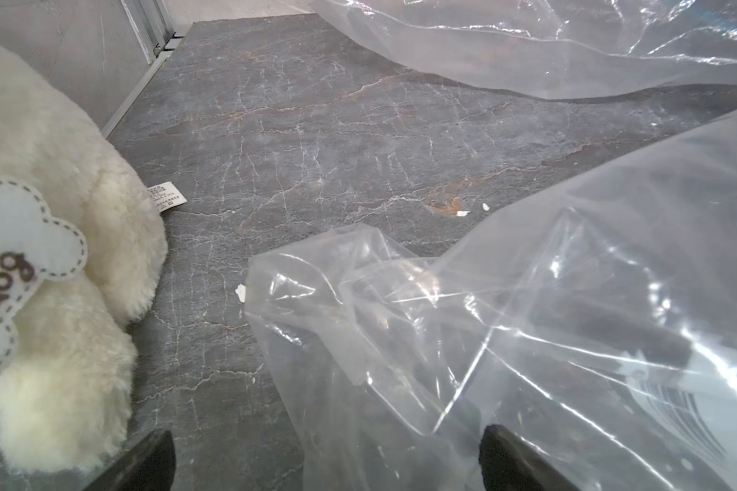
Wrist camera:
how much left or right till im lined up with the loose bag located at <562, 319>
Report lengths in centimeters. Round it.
Right 11 cm
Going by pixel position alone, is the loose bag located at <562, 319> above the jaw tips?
Yes
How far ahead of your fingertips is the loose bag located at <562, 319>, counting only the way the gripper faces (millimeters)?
56 mm
